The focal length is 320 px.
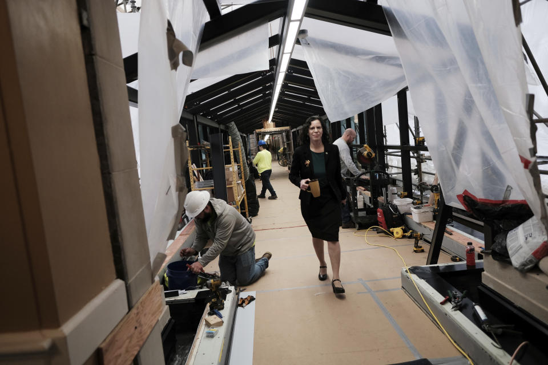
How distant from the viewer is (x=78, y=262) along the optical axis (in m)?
0.89

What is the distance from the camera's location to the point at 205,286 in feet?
10.7

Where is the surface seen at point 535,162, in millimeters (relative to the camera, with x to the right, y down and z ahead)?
(979, -74, 1188)

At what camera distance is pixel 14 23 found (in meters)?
0.71

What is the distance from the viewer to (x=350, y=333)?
273 centimetres

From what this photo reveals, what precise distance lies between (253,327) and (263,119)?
59.6 feet

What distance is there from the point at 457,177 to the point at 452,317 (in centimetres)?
92

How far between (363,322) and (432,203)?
2892 millimetres

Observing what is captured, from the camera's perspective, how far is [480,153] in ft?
6.12

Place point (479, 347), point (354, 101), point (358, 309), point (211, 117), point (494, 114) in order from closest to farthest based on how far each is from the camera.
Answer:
1. point (494, 114)
2. point (479, 347)
3. point (358, 309)
4. point (354, 101)
5. point (211, 117)

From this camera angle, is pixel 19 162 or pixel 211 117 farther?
pixel 211 117

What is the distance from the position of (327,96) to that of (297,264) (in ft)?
7.53

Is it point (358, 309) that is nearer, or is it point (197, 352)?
point (197, 352)

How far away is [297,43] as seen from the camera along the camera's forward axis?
5359mm

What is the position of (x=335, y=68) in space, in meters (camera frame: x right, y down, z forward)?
(0.74, -1.38, 3.82)

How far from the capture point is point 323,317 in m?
3.02

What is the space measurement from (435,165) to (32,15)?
2.25 metres

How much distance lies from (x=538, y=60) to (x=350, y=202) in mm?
3972

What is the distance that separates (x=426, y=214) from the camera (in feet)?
15.8

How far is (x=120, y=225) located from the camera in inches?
43.4

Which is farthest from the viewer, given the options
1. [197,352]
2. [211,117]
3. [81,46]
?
[211,117]

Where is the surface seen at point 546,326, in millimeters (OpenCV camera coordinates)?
(1461, 772, 1703)

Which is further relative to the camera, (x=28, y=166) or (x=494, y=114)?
(x=494, y=114)
